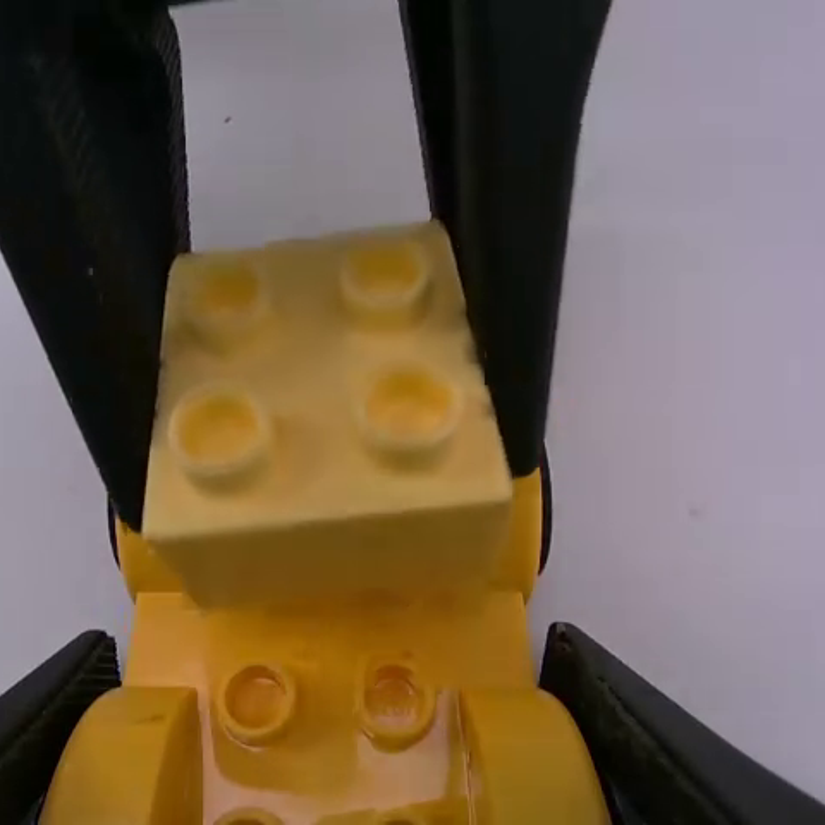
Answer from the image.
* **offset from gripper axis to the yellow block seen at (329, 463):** Right: 0 mm; up: 41 mm.
